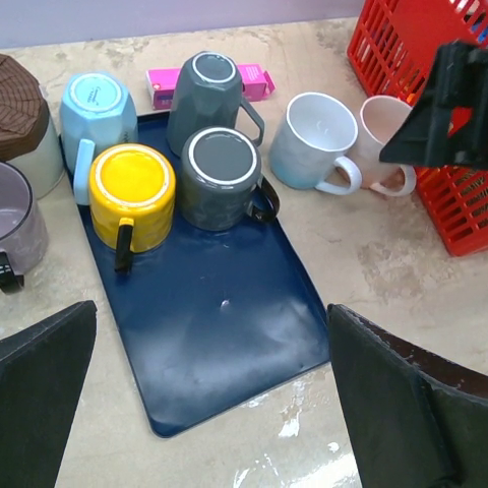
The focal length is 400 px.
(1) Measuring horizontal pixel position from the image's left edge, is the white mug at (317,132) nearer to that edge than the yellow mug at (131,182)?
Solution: no
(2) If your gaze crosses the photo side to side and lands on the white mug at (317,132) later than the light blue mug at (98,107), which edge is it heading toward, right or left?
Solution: right
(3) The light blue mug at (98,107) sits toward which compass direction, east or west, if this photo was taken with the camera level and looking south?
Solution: east
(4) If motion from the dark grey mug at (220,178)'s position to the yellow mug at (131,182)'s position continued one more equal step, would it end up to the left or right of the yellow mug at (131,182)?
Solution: left
